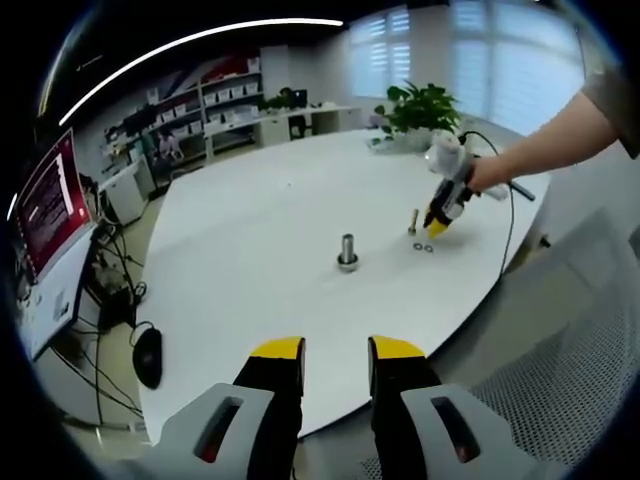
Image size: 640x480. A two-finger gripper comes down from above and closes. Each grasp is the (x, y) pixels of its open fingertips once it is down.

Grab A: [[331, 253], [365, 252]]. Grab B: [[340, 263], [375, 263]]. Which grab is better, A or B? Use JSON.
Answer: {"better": "A", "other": "misses"}

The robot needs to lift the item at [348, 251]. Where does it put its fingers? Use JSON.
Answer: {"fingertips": [[331, 254], [364, 251]]}

